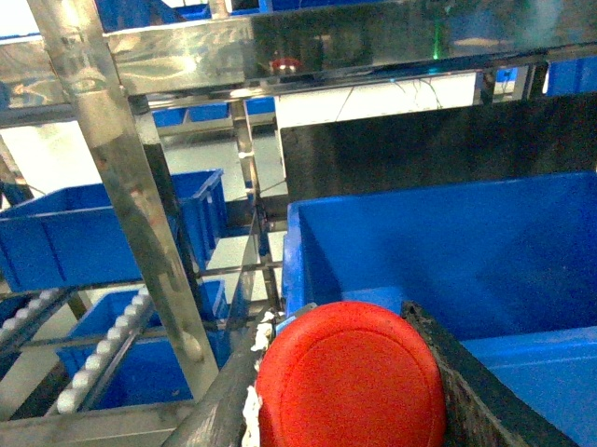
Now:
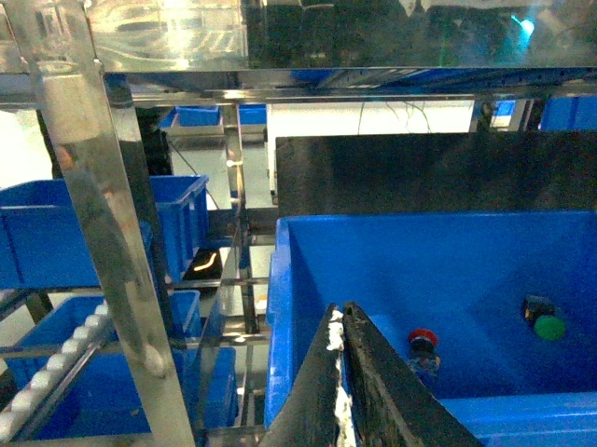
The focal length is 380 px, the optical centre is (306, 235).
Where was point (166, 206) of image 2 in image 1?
[186, 201]
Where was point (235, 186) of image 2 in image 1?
[249, 177]
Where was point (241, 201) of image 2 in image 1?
[255, 191]
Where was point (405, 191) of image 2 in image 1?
[406, 168]
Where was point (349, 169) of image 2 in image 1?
[351, 152]
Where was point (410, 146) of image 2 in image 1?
[408, 125]
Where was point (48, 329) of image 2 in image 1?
[91, 321]
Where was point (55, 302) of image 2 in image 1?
[93, 298]
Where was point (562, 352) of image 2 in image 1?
[566, 308]
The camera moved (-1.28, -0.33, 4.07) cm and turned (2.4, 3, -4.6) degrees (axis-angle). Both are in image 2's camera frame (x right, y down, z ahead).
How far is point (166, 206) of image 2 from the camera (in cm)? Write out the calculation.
Match in image 1: (186, 201)
Lens distortion: small
Without the rotation = (186, 201) rotated by (-2.4, -3, 4.6) degrees = (167, 206)
Shift in x = 167 - 166 = 1 px, too small to triangulate
Depth ≈ 68.5 cm
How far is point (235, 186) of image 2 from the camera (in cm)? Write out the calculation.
Match in image 1: (249, 177)
Lens distortion: small
Without the rotation = (249, 177) rotated by (-2.4, -3, 4.6) degrees = (233, 188)
Shift in x = 233 - 235 = -2 px, too small to triangulate
Depth ≈ 96.5 cm
